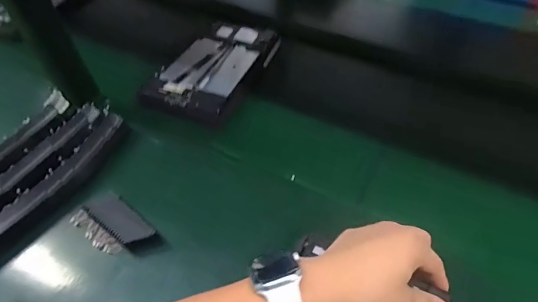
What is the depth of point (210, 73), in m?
0.585
